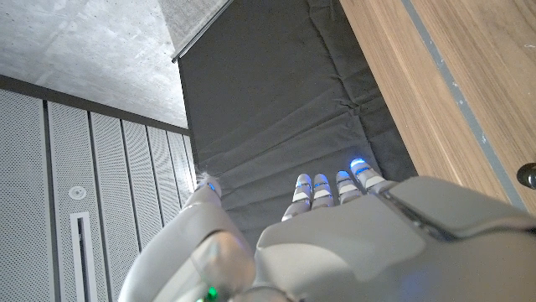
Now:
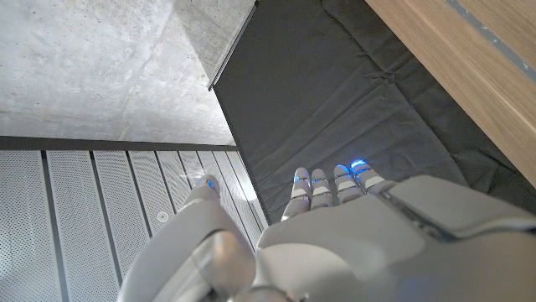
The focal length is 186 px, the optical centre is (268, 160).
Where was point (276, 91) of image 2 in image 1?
[244, 87]
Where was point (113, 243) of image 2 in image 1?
out of view
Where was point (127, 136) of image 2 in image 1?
[50, 82]
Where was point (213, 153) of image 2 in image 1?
[167, 134]
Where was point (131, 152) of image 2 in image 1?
[51, 103]
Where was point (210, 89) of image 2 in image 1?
[174, 61]
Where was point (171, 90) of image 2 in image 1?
[122, 45]
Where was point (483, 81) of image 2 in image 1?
[437, 141]
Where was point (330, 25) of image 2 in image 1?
[312, 36]
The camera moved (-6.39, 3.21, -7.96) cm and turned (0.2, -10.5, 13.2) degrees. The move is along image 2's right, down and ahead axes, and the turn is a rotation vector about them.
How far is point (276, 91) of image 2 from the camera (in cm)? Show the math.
In image 1: (244, 87)
Lens distortion: small, but non-square pixels can throw off triangulation
Depth by eye ≈ 96.8 cm
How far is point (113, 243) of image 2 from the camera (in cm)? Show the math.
In image 1: out of view, so can't triangulate
Depth by eye ≈ 106.6 cm
